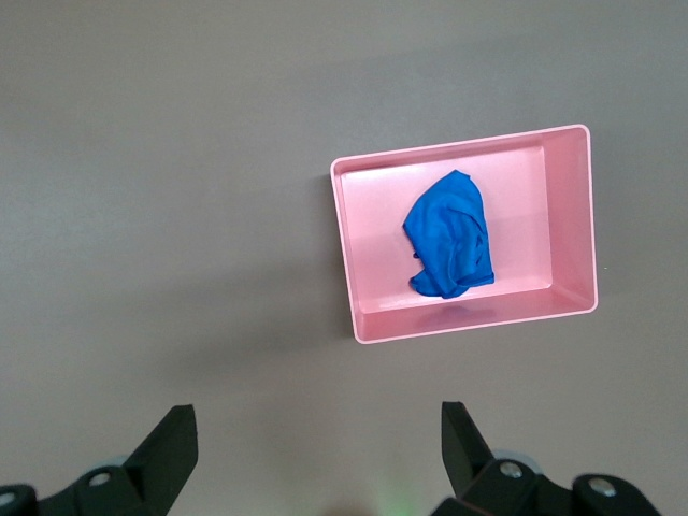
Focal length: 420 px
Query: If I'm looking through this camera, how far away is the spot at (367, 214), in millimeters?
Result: 616 mm
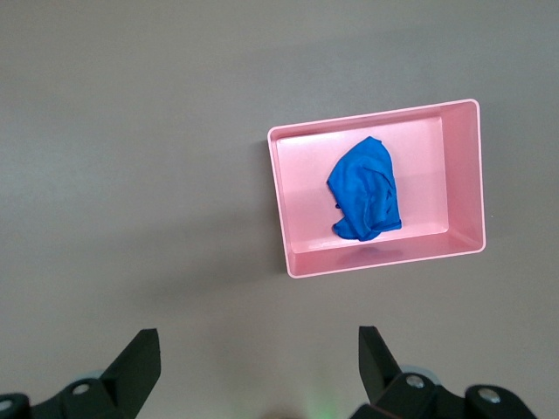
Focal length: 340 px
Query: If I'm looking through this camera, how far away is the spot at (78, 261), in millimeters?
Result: 641 mm
